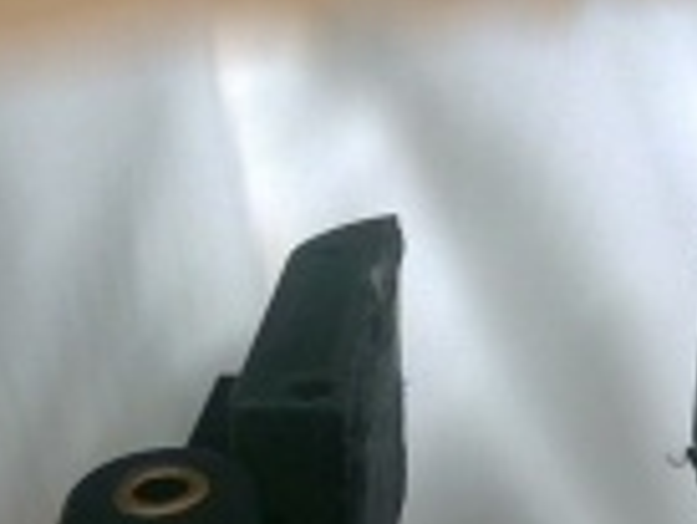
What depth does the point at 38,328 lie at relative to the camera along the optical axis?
0.848 ft

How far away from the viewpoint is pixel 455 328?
0.266 metres

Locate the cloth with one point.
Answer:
[521, 180]

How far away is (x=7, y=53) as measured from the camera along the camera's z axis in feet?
1.070

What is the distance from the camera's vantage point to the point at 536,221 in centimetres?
29.1

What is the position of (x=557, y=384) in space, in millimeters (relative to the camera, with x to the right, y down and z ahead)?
(50, 29, 258)

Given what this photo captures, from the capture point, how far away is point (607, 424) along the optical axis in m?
0.250

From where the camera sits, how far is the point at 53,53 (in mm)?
328

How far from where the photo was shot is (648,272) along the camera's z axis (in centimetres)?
28.5

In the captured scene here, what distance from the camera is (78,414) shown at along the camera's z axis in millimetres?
244

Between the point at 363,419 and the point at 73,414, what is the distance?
173mm

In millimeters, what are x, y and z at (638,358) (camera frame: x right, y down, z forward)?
(71, 24, 265)
